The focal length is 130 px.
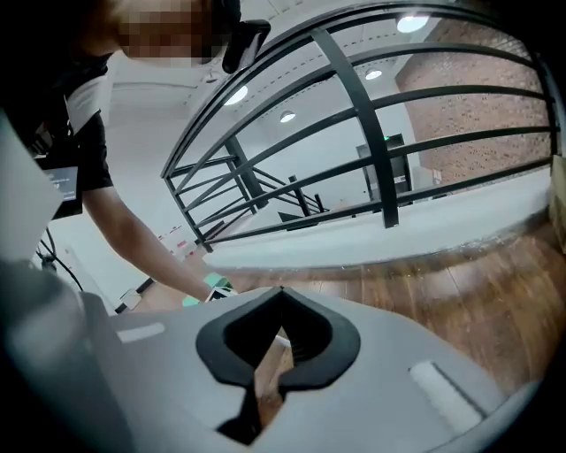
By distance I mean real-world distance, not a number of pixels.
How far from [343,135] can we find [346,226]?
5055 millimetres

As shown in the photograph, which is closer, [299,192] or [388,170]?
[388,170]

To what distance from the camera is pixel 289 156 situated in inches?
201.01

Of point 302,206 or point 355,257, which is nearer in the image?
point 355,257

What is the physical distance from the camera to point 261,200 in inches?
24.98

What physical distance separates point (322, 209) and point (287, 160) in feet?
8.108

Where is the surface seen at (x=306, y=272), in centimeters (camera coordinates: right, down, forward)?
(11.3, 23.7, 60.2)

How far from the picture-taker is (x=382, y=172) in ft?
1.237

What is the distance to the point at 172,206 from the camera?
1.868 metres

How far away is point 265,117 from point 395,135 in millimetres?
4969

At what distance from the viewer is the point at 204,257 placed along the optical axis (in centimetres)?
113.4

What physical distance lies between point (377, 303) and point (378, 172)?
43.3 cm

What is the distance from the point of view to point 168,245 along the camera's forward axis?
5.286 ft

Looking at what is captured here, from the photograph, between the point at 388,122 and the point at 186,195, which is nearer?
the point at 186,195

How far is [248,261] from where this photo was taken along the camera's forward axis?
824 millimetres

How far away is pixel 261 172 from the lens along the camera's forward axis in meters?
2.106

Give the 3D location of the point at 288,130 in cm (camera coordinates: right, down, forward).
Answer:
(24.5, -357.5, 459.4)
